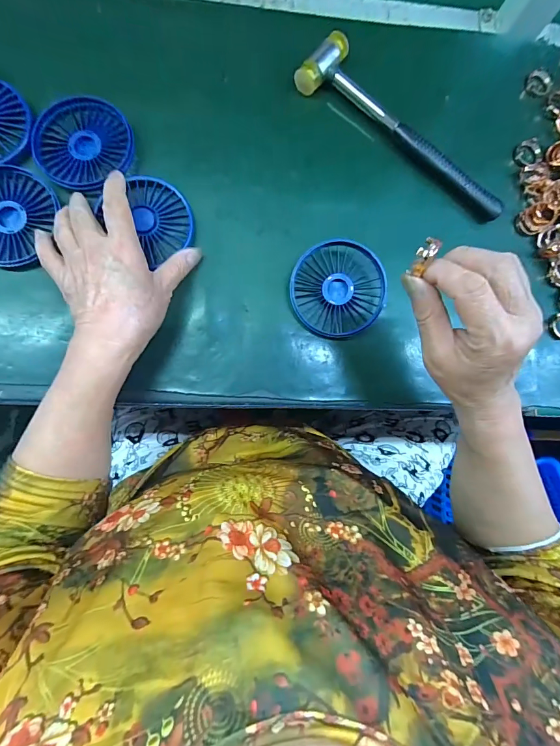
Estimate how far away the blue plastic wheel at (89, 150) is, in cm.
33.8
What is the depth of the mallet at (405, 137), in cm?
37.1
